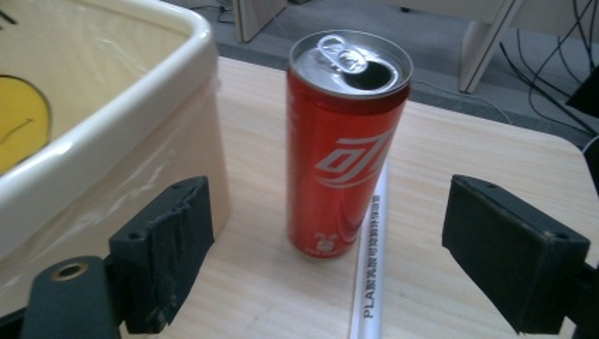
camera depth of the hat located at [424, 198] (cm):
Can't see any hat
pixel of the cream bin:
[106, 119]
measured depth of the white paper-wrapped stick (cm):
21.8
